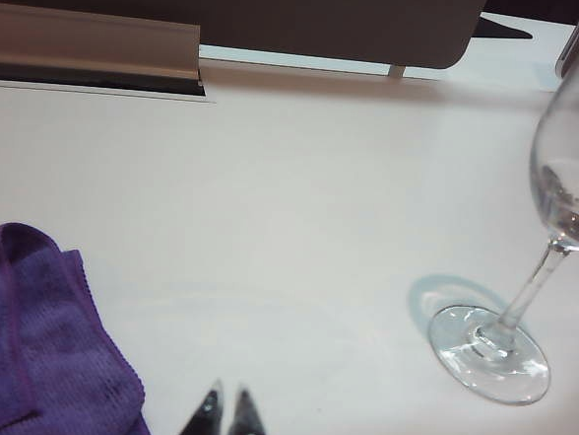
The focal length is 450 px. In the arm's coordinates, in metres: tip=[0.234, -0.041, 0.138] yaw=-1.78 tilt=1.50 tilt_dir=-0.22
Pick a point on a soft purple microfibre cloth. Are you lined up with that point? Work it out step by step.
Soft purple microfibre cloth: pixel (29, 356)
Where the gripper would land if lowered straight down: below the image
Error right in the image ≈ -0.101 m
Error up in the image ≈ 0.090 m
Image right, in the arm's axes = (cos(yaw), sin(yaw)) = (cos(-1.78), sin(-1.78)) = (-0.208, -0.978)
Image up, in the arm's axes = (-sin(yaw), cos(yaw)) = (0.978, -0.208)
Move = error right × image right + error up × image up = -0.101 × (-0.208, -0.978) + 0.090 × (0.978, -0.208) = (0.109, 0.080) m
Goal = tip + move = (0.234, -0.041) + (0.109, 0.080) = (0.343, 0.039) m
Distance to move = √(0.109² + 0.080²) = 0.135 m
Lined up (within 0.02 m)? 0.135 ≥ 0.02, so no
